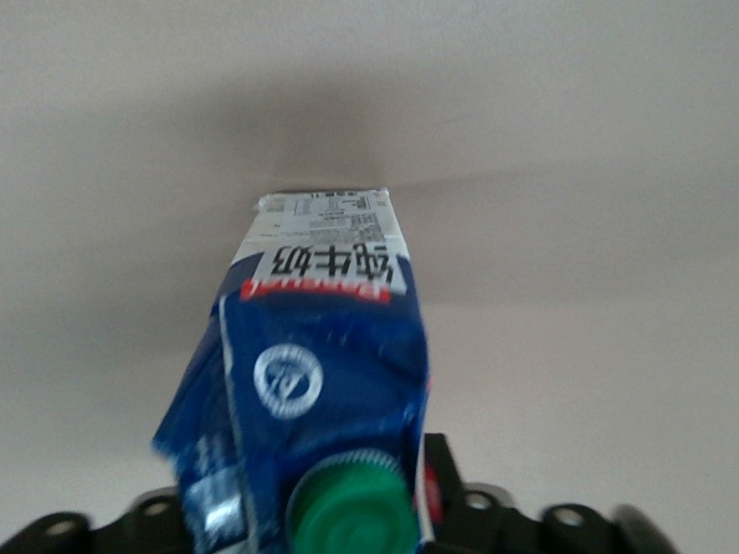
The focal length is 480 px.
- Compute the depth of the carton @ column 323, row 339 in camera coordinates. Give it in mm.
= 125
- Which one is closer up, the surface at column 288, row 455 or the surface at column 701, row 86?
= surface at column 288, row 455
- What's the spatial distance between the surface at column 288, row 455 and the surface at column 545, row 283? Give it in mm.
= 238
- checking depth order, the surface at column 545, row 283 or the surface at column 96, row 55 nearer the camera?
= surface at column 96, row 55
